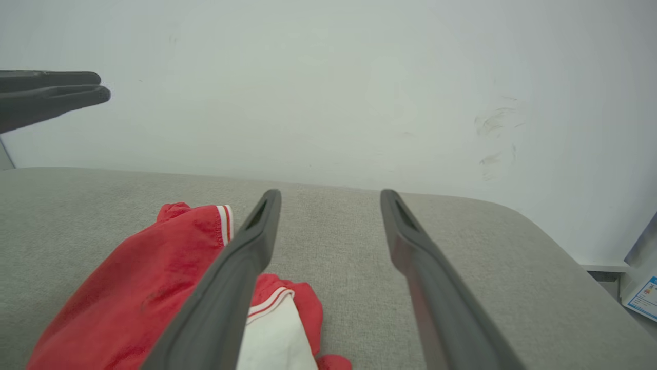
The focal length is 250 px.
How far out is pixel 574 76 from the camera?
507 millimetres

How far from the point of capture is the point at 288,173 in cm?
65.6

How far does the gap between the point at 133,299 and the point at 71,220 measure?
255mm

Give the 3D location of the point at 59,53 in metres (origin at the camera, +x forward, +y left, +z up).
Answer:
(0.575, 0.661, 0.317)

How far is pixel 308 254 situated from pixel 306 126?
38.2cm

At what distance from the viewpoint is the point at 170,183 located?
0.447m

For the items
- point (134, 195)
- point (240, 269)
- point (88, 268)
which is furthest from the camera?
point (134, 195)

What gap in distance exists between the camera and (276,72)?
55.7 centimetres

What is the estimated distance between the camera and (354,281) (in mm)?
260

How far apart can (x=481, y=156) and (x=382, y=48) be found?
34.8 cm

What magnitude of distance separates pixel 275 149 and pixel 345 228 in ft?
1.190

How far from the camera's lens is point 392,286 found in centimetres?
25.8

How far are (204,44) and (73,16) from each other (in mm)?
328

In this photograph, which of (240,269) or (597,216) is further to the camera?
(597,216)

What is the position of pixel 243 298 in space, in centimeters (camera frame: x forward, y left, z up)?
(7.0, 2.4, -3.3)

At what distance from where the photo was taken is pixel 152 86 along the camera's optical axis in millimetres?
591

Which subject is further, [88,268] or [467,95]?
[467,95]

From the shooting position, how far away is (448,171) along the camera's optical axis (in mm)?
619

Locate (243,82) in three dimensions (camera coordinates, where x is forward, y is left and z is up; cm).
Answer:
(57.1, 19.2, 22.9)

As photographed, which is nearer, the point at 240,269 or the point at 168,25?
the point at 240,269

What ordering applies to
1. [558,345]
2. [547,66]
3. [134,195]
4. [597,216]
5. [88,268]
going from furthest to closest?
[597,216]
[547,66]
[134,195]
[88,268]
[558,345]

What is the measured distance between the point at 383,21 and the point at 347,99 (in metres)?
0.169

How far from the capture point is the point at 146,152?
26.25 inches
